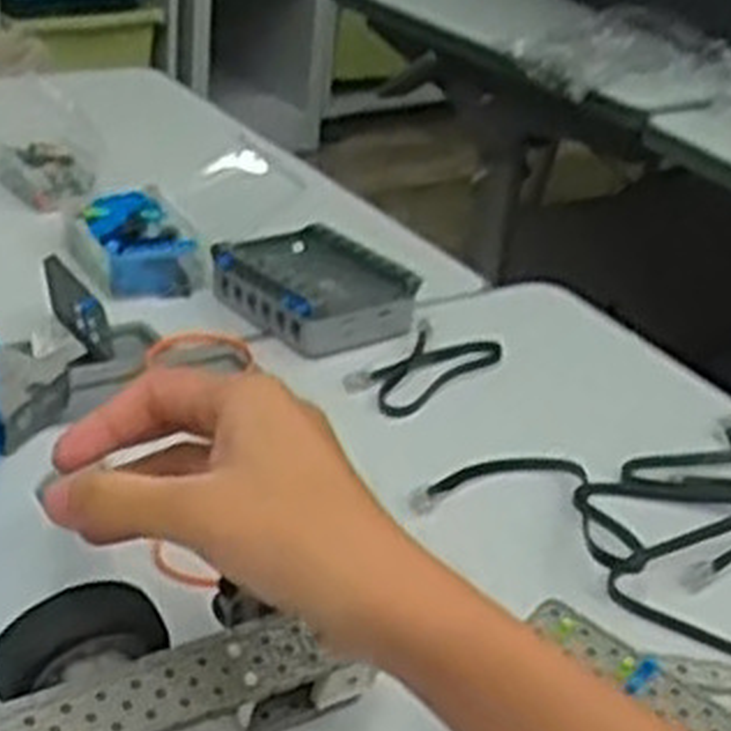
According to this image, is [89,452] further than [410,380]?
No

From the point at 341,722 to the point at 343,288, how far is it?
1.036 feet

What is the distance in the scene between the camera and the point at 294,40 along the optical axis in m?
2.698

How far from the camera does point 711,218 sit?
3.794 ft

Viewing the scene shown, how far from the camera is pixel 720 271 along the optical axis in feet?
3.847

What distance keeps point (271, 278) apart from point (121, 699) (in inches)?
13.83

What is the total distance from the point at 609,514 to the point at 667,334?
681 mm

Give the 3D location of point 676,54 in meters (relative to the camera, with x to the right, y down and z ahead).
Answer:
(0.272, -0.270, 1.242)

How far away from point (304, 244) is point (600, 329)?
0.602 feet

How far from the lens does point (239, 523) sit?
409mm

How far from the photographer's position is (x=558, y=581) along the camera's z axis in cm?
61.0

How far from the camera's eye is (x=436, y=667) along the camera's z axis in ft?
1.315

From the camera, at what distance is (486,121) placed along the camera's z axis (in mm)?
1388

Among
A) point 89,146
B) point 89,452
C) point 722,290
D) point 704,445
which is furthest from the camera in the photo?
point 722,290

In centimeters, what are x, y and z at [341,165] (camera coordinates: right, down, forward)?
(-5.0, -39.9, 281.9)

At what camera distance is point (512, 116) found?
1365mm

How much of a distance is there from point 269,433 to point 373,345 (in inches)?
13.51

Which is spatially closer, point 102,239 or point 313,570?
point 313,570

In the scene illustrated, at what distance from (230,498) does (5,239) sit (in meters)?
0.503

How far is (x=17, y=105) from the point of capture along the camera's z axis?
97.4 cm

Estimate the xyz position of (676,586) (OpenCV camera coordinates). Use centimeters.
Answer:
(13.9, 9.9, 60.9)

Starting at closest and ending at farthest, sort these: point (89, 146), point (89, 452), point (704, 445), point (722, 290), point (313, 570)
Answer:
point (313, 570), point (89, 452), point (704, 445), point (89, 146), point (722, 290)
